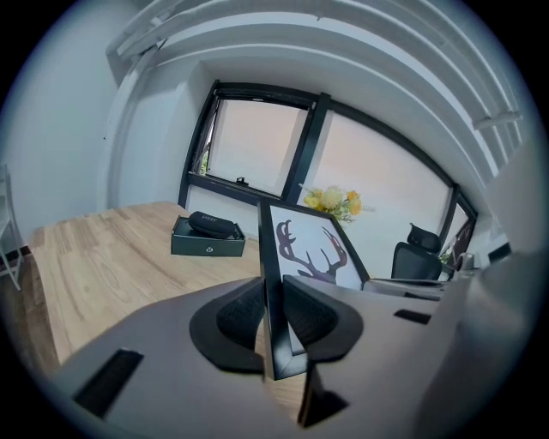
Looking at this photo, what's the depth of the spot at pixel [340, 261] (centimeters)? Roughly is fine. 16
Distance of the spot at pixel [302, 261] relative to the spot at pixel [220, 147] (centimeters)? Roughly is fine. 121
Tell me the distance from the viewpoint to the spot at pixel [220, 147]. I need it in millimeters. 1020
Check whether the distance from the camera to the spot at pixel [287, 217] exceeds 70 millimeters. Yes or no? Yes.
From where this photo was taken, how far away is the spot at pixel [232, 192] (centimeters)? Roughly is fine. 94
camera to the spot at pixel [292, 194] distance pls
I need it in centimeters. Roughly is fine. 85
